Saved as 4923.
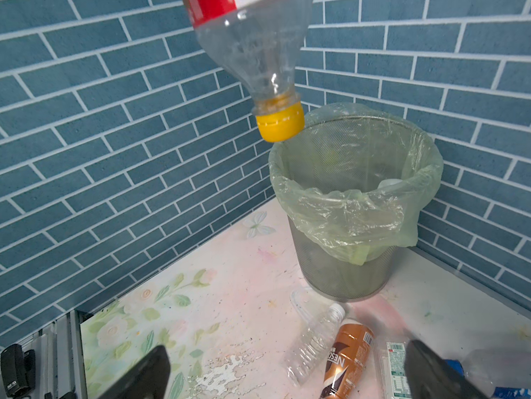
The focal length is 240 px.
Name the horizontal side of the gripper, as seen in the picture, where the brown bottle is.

Right.

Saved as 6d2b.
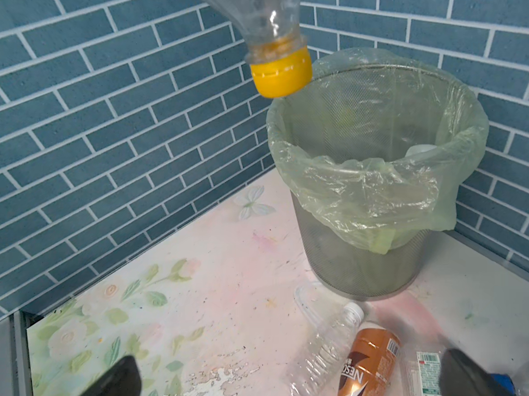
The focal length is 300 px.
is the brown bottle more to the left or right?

Right.

